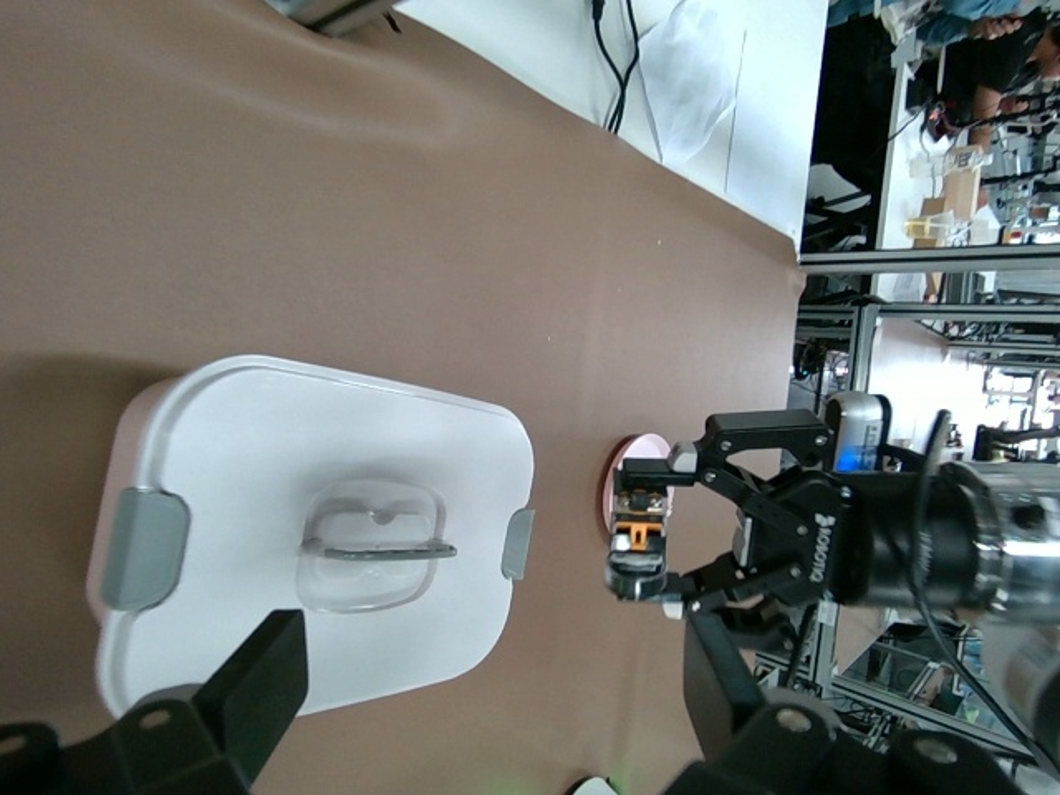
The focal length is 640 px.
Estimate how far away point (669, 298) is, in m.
1.02
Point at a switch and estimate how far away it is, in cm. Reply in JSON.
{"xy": [638, 535], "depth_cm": 35.1}
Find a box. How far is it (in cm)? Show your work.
Position in the image: (332, 416)
Endpoints: (309, 364), (312, 712)
Span in pixels = sqrt((312 - 309)^2 + (712 - 364)^2) = 348 px
True span: about 24.2 cm
Distance from the camera = focal length * true span / span in pixels = 640 * 24.2 / 348 = 44.5 cm
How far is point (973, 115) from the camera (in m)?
2.23
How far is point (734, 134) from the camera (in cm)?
114.0
